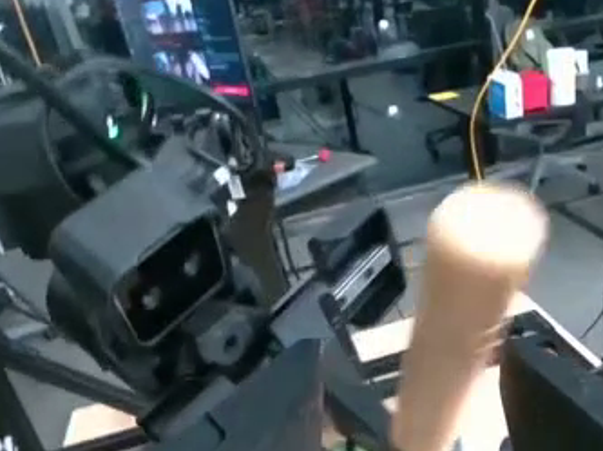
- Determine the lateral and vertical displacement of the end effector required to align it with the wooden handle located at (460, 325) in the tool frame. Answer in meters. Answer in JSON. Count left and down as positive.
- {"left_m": -0.006, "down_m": -0.009}
